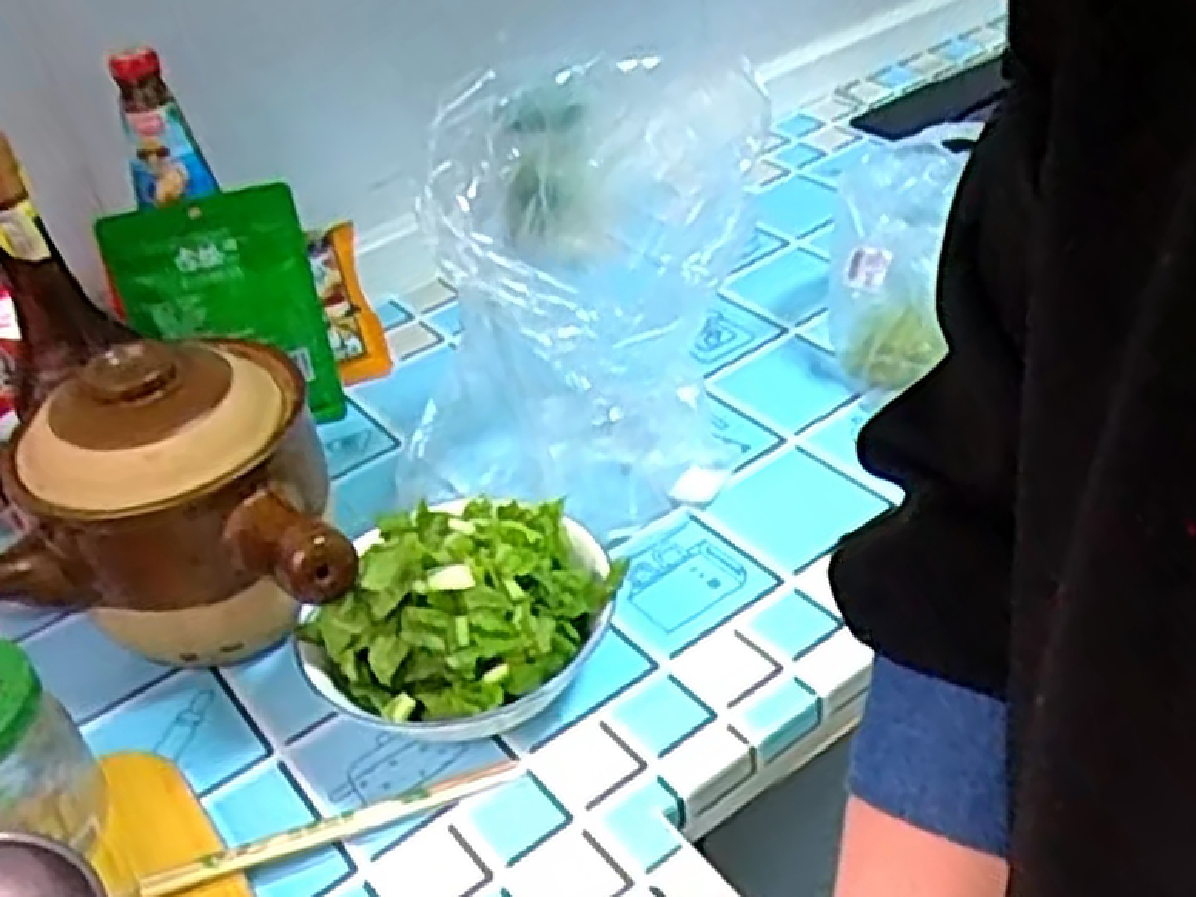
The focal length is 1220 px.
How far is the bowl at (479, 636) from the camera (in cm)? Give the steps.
Opposite edges: (301, 619), (609, 619)
Actual size ≈ 17.2 cm
Apparent size = 609 - 301 = 308 px
Depth = focal length · actual size / apparent size = 1220 · 17.2 / 308 = 68.1 cm
